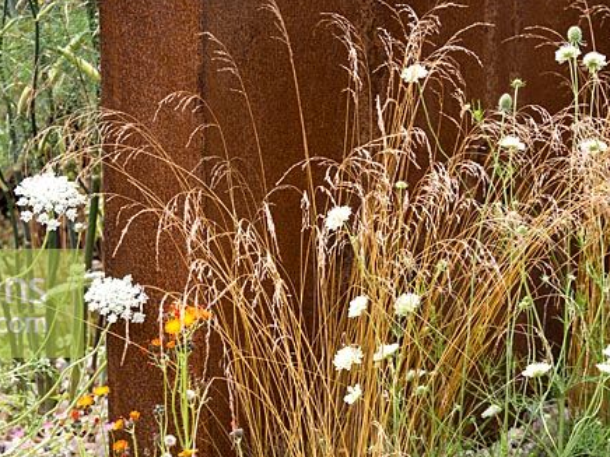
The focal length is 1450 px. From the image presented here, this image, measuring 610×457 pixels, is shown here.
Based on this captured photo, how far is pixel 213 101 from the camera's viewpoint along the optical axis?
132 inches

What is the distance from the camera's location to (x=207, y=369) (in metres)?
3.48

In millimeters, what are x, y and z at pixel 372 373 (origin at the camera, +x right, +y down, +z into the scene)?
(155, 333, 3324)

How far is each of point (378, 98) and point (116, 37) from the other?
65 centimetres

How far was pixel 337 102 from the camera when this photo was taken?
12.3ft

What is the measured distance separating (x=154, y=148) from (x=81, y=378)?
1.17 meters

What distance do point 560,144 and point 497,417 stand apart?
977 mm

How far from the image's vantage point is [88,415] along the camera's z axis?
162 inches

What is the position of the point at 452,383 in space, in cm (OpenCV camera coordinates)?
(36, 38, 355)

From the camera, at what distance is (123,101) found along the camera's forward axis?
3.47 metres

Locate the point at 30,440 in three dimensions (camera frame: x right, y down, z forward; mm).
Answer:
(-805, 623, 4261)

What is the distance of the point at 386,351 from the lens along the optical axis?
10.1 feet

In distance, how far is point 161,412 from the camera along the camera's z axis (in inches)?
133

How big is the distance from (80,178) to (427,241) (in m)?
1.00

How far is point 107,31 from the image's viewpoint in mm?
3452

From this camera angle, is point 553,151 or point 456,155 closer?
point 456,155

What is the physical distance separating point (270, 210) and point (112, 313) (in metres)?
0.51

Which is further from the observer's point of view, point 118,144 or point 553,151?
point 553,151

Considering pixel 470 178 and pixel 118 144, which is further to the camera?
pixel 470 178

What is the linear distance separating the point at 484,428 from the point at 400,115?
1.08 meters

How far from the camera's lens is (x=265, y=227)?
3.60 meters
